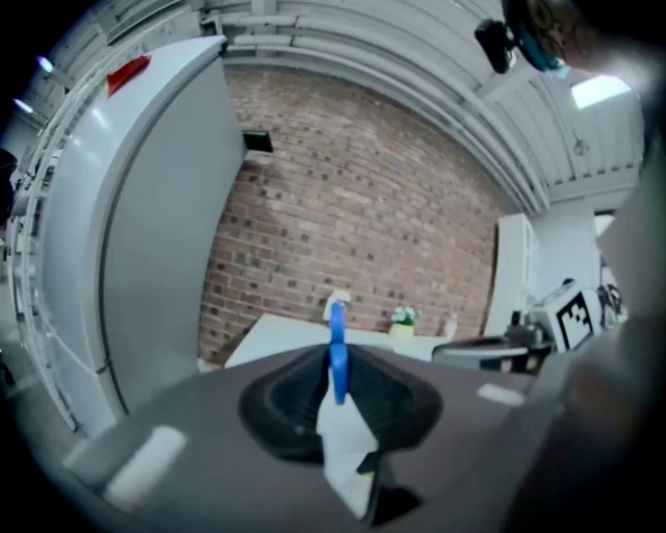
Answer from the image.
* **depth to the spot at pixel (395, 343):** 70.0 cm
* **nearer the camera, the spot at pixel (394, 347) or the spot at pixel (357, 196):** the spot at pixel (394, 347)
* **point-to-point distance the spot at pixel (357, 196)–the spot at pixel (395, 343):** 78.7 cm
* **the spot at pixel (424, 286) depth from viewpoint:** 90.6 cm
